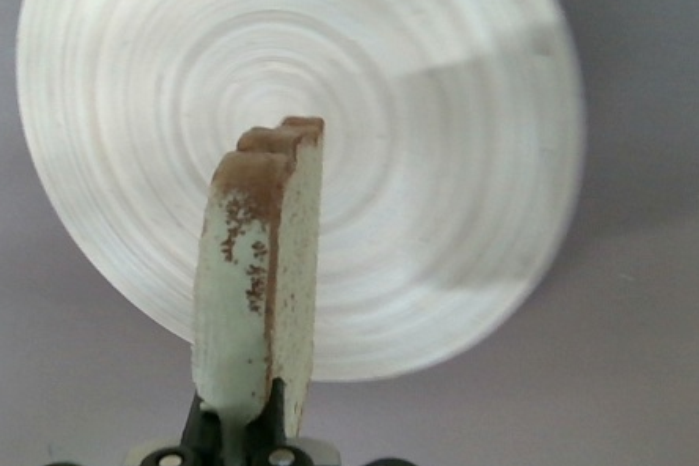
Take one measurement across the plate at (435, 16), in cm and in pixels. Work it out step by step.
Physical span ≈ 29.7 cm
Edge pixels: (22, 4), (581, 180)
Span in pixels = √((581 - 22)² + (180 - 4)²) = 586 px
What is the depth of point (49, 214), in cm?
44.9
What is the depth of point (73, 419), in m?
0.548
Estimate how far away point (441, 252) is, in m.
0.324
